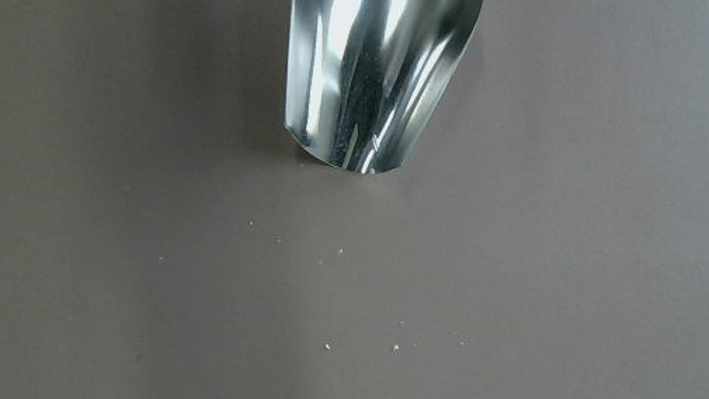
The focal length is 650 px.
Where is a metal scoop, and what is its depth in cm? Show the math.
Pixel: (379, 62)
Opposite edges: (289, 16), (470, 38)
Size in the image = sqrt((470 - 289)^2 + (38 - 16)^2) = 182 px
True size: about 9.5 cm
Distance = focal length * true size / size in the image = 650 * 9.5 / 182 = 33.9 cm
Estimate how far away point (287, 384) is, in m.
0.37
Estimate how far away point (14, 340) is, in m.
0.36
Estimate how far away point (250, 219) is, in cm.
36.9
